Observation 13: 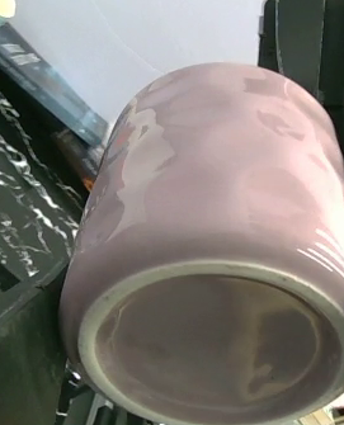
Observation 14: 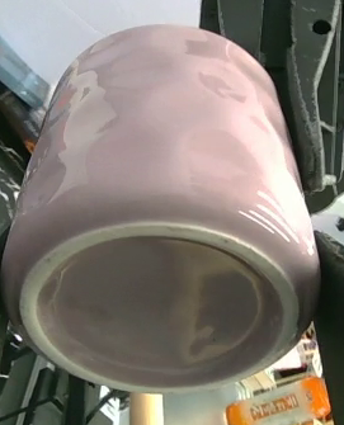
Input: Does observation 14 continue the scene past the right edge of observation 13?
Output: yes
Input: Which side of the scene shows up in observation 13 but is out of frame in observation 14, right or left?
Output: left
